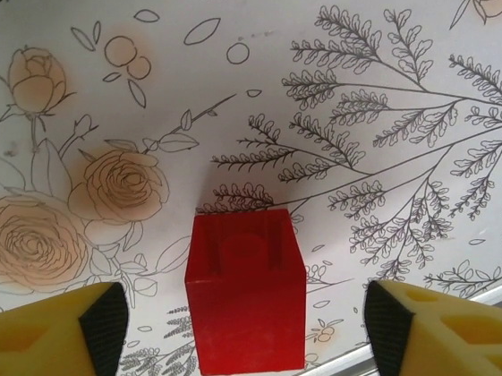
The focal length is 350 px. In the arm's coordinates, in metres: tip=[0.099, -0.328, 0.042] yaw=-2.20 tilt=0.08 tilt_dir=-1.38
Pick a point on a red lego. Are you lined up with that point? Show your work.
Red lego: at (244, 303)
Spot straight below the gripper: (245, 296)
Offset right in the picture ≈ -0.001 m
Offset up in the picture ≈ -0.001 m
Picture right, in the arm's axes = (cos(yaw), sin(yaw)) = (cos(-2.20), sin(-2.20)) = (-0.589, -0.808)
Picture up, in the arm's axes = (-sin(yaw), cos(yaw)) = (0.808, -0.589)
Move = offset right × picture right + offset up × picture up = -0.001 × (-0.589, -0.808) + (-0.001) × (0.808, -0.589) = (0.000, 0.001) m
Target = tip + move = (0.099, -0.328) + (0.000, 0.001) = (0.099, -0.327) m
Length of the move = √(0.000² + 0.001²) = 0.001 m
Lined up (within 0.02 m)? 0.001 < 0.02, so yes
